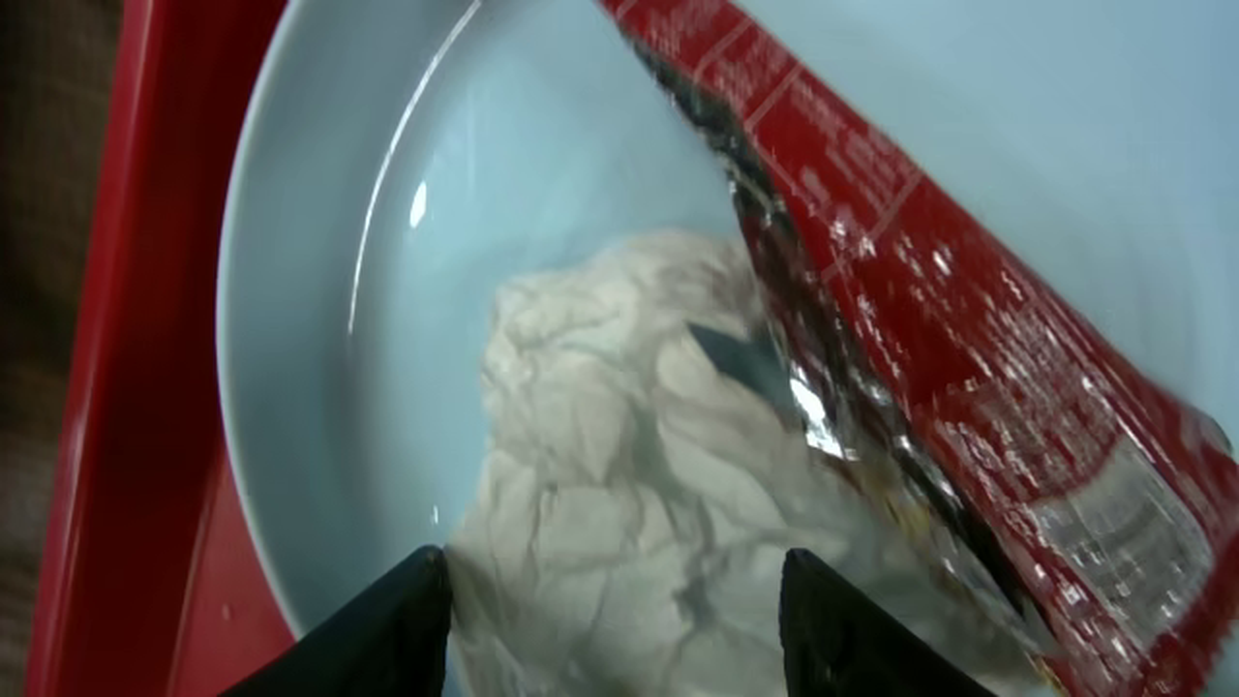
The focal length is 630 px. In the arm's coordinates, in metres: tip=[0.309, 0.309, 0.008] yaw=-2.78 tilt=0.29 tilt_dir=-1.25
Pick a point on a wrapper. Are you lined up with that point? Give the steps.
Wrapper: at (1052, 475)
Going straight down, the gripper lands at: (612, 577)
Gap right in the image ≈ 0.061 m
Gap up in the image ≈ 0.018 m
Image right, in the arm's axes = (cos(yaw), sin(yaw)) = (cos(-2.78), sin(-2.78)) = (-0.935, -0.354)
Image up, in the arm's axes = (-sin(yaw), cos(yaw)) = (0.354, -0.935)
Move = gap right · image right + gap up · image up = 0.061 · (-0.935, -0.354) + 0.018 · (0.354, -0.935) = (-0.051, -0.038) m
Target = tip + move = (0.309, 0.309) + (-0.051, -0.038) = (0.258, 0.271) m
Distance to move = √((-0.051)² + (-0.038)²) = 0.064 m
Lined up (within 0.02 m)? 0.064 ≥ 0.02, so no
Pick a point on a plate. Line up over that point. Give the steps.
Plate: at (467, 138)
Going straight down, the gripper lands at: (612, 577)
Gap right in the image ≈ -0.021 m
Gap up in the image ≈ 0.065 m
Image right, in the arm's axes = (cos(yaw), sin(yaw)) = (cos(-2.78), sin(-2.78)) = (-0.935, -0.354)
Image up, in the arm's axes = (-sin(yaw), cos(yaw)) = (0.354, -0.935)
Move = gap right · image right + gap up · image up = -0.021 · (-0.935, -0.354) + 0.065 · (0.354, -0.935) = (0.043, -0.053) m
Target = tip + move = (0.309, 0.309) + (0.043, -0.053) = (0.352, 0.256) m
Distance to move = √(0.043² + (-0.053)²) = 0.068 m
Lined up before moving (within 0.02 m)? 0.068 ≥ 0.02, so no
